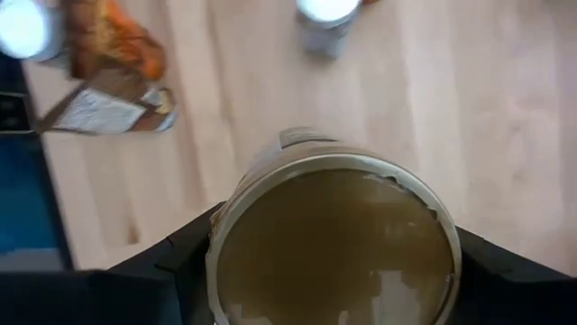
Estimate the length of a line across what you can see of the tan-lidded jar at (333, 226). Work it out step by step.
Physical size ≈ 5.8 cm
Endpoints: (213, 226), (453, 226)
Size in pixels = 453 - 213 = 240 px
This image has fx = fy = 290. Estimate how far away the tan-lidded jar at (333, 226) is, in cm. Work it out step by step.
Depth = focal length · physical size / size in pixels = 290 · 5.8 / 240 = 7.0 cm
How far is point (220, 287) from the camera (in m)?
0.071
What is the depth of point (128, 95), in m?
0.250
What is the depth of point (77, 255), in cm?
35.6
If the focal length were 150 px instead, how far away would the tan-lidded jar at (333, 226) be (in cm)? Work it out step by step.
Depth = focal length · physical size / size in pixels = 150 · 5.8 / 240 = 3.6 cm
